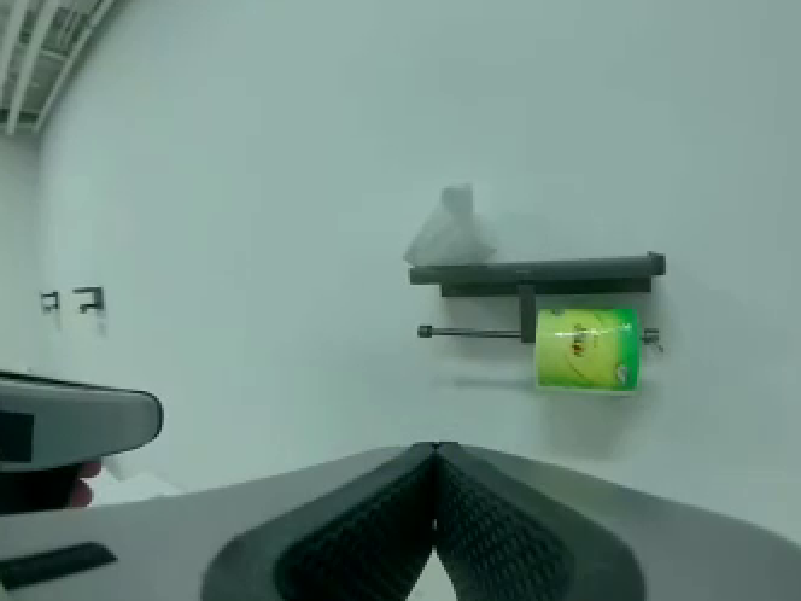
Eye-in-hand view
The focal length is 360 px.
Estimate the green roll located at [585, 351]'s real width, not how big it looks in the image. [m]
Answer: 0.108
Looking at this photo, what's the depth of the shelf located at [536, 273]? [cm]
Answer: 38.3
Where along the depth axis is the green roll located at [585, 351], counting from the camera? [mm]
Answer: 346
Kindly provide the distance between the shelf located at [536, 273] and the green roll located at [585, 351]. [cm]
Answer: 9.5
